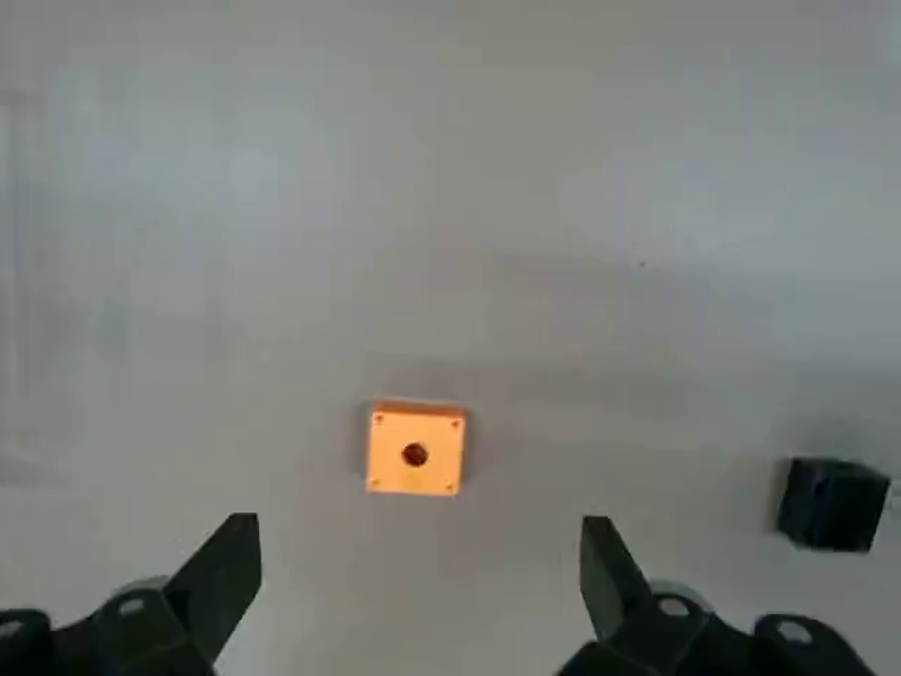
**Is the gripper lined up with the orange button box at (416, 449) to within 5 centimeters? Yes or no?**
No.

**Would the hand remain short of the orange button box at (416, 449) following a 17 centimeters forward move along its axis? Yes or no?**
Yes.

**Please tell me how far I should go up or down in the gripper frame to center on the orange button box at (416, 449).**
7.5 centimeters down.

